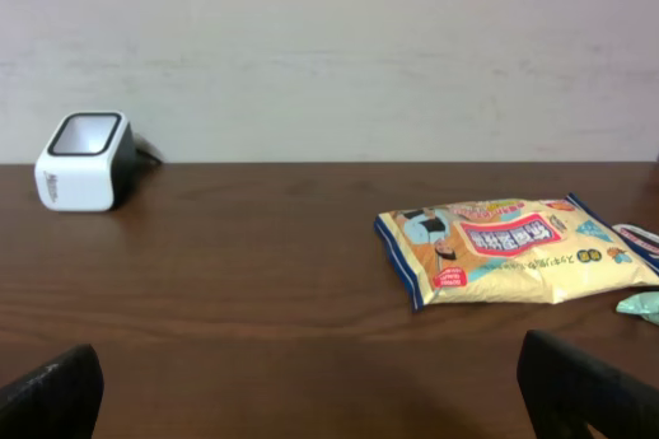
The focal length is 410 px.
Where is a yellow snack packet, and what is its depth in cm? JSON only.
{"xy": [522, 251], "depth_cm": 36.3}
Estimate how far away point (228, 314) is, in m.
0.343
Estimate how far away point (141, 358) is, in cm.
30.5
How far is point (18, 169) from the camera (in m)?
0.596
